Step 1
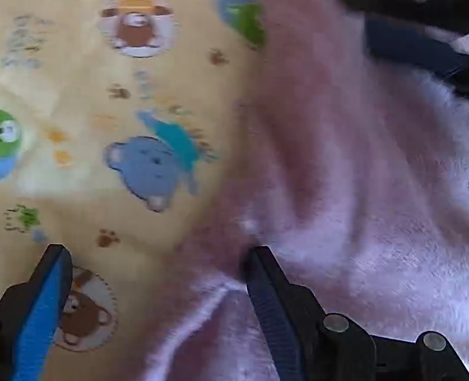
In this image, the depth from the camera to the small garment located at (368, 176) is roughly 5.6 in.
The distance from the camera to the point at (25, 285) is 3.3 in.
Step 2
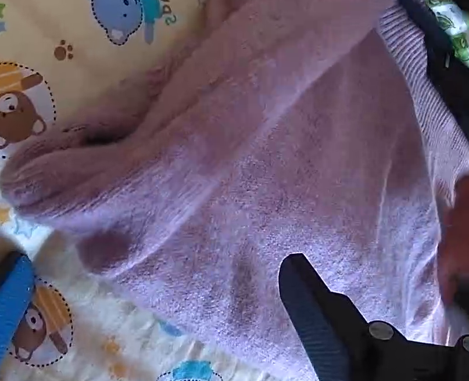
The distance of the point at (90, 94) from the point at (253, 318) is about 4.1 in.
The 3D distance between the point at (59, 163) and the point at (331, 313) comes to 3.2 in.
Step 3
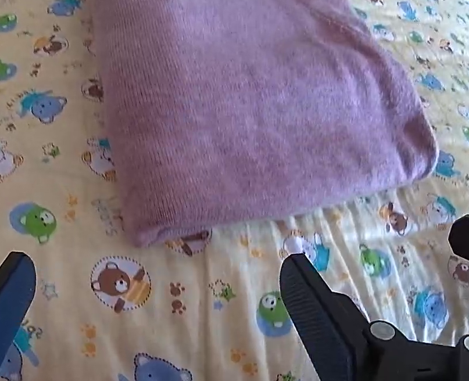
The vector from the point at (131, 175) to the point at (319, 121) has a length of 4.8 in.
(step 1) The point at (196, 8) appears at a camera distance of 5.5 in.
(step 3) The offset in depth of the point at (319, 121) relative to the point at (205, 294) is 1.4 in.
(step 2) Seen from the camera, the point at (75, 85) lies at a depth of 3.9 in.
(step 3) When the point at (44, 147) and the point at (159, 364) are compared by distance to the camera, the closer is the point at (159, 364).
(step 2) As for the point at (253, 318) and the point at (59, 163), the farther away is the point at (253, 318).
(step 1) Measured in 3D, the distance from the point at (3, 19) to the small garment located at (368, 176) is 6.5 in.
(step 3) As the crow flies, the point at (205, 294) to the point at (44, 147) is 5.4 in.
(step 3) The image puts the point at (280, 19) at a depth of 10.0 in.
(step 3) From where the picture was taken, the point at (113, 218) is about 7.7 in away.
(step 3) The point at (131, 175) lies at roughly 6.8 in from the camera.
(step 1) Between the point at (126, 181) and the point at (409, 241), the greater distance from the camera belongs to the point at (409, 241).
